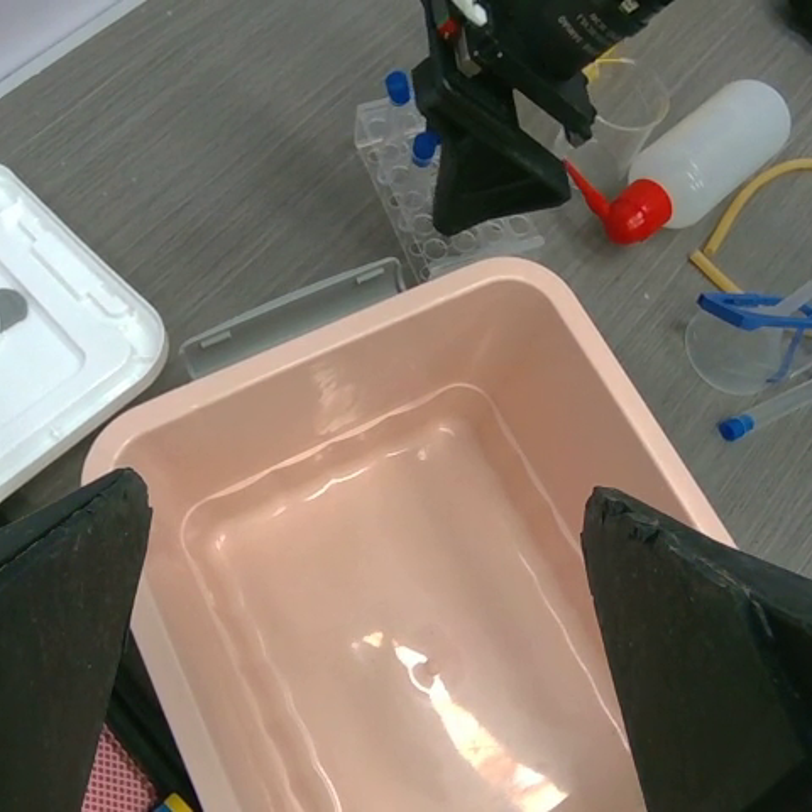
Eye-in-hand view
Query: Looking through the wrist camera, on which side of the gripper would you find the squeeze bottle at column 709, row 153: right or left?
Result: right
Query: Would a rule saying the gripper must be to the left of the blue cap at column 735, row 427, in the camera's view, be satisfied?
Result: yes
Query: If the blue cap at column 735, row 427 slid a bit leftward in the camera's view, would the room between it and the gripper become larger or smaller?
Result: smaller
